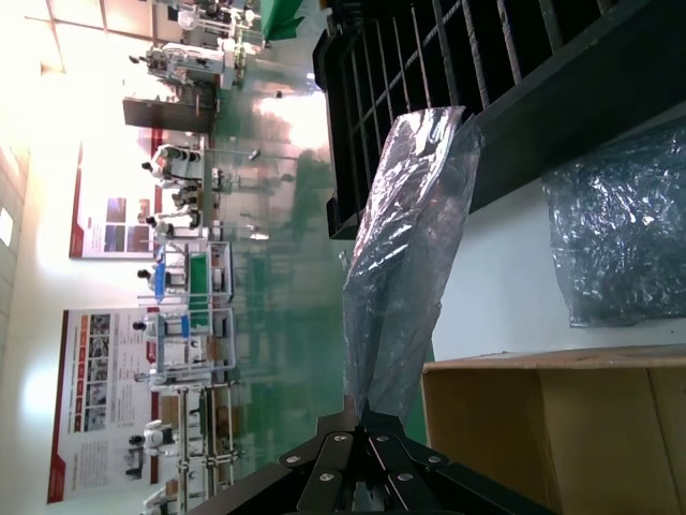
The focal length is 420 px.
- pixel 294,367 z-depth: 3988 millimeters
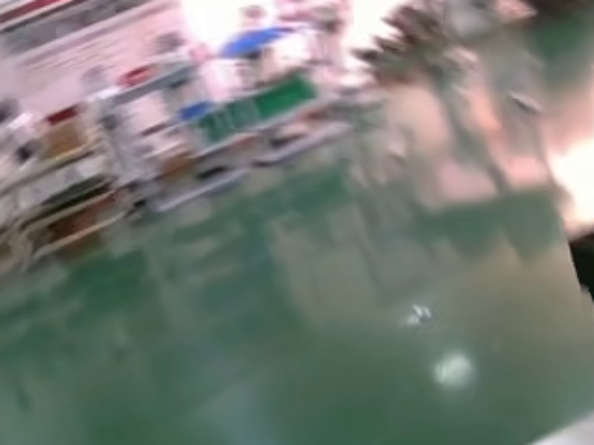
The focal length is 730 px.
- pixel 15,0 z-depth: 5651 millimeters
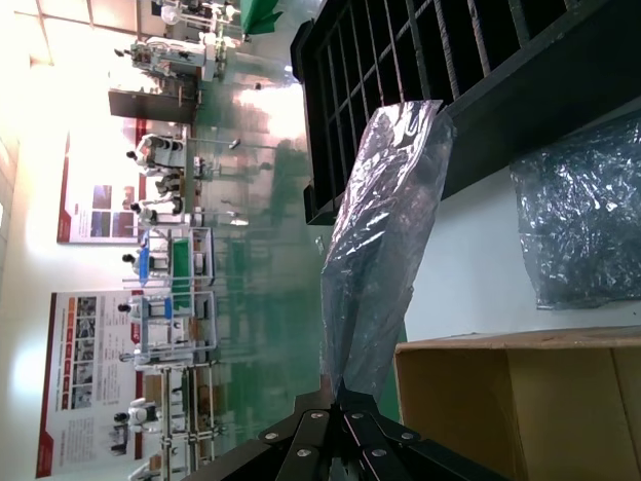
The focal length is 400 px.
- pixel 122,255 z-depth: 6689 millimeters
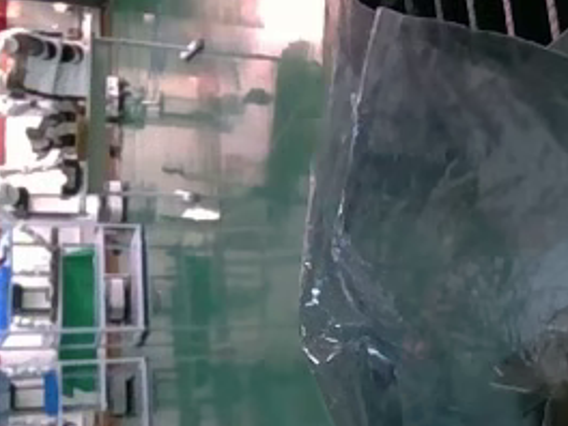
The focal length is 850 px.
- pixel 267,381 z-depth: 4058 millimeters
